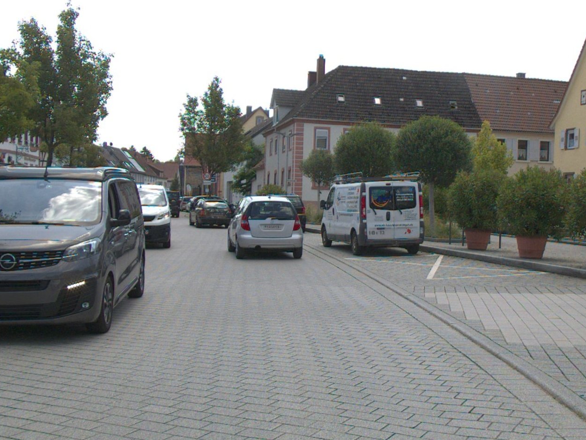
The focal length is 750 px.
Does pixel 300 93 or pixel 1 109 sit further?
pixel 300 93

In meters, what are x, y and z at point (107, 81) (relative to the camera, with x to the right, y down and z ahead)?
(-5.57, -3.99, 23.23)

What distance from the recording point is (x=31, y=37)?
22.6m

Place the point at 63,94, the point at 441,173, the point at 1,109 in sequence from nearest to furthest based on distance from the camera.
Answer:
the point at 1,109 → the point at 63,94 → the point at 441,173

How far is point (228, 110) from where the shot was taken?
58.7 meters

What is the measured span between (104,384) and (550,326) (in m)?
5.53

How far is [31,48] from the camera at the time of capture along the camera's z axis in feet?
73.5

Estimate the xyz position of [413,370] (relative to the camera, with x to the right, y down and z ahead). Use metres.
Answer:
(1.15, 1.37, 7.15)

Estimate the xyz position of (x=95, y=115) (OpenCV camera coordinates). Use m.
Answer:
(-5.92, -3.00, 23.17)

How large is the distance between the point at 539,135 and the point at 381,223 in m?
42.8

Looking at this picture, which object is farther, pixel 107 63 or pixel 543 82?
pixel 543 82

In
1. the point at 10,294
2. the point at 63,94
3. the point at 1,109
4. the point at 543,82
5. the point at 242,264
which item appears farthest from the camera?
the point at 543,82

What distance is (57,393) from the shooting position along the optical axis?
256 inches

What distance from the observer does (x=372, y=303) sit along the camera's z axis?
11.8 metres

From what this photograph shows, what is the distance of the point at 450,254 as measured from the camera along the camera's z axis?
66.1 ft

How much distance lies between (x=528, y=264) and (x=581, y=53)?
36.4 m

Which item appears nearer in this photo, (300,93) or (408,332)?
(408,332)

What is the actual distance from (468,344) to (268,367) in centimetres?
239

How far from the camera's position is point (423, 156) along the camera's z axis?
26.4 metres

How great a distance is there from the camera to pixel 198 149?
5904 centimetres

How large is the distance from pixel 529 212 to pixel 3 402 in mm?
13891

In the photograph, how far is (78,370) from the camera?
23.9 feet

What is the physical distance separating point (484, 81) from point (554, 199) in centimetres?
4696
